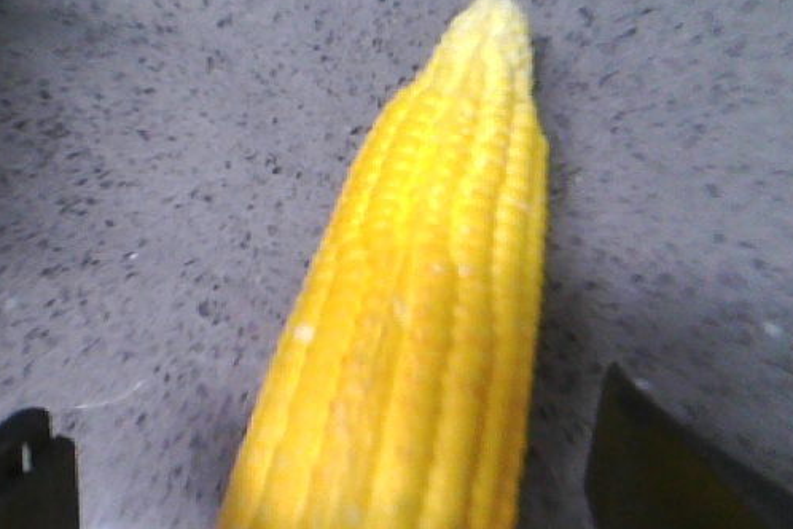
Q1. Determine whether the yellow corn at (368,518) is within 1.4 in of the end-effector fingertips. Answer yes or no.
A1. Yes.

